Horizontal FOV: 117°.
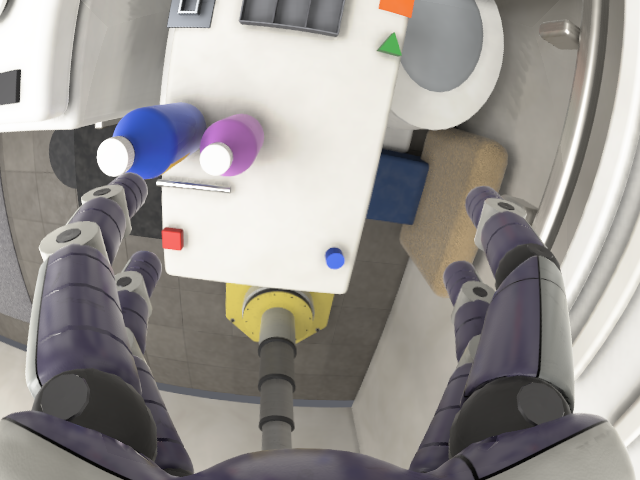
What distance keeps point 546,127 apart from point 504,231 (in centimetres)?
88.8

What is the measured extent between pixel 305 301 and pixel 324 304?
0.603ft

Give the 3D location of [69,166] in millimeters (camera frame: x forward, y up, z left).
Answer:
(1213, 373, 1272)

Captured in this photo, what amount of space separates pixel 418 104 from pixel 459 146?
280 millimetres

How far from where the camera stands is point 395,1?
0.417 meters

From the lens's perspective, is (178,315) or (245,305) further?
(178,315)

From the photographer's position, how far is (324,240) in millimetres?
608

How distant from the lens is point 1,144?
107.3 centimetres

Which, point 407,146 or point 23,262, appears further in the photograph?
point 23,262

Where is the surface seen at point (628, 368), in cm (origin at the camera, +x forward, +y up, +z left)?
(21.9, -15.1, -36.3)

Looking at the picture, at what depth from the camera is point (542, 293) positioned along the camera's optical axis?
0.079 meters

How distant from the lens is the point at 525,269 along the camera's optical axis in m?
0.094

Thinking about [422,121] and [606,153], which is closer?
[606,153]

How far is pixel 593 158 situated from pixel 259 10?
31.77 inches

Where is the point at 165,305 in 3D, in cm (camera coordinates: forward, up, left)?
(162.2, -37.4, 88.2)

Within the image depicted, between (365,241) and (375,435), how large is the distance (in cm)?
119.9

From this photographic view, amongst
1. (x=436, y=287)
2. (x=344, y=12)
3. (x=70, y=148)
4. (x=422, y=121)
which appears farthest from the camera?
(x=70, y=148)

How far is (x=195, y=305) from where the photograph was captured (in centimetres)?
163.6

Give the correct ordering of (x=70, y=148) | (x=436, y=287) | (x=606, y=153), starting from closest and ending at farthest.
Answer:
(x=606, y=153) < (x=436, y=287) < (x=70, y=148)

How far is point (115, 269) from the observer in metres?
1.492

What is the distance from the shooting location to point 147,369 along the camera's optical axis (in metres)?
0.124

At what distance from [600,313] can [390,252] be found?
4.362 ft

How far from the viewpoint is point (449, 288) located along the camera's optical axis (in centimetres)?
20.6
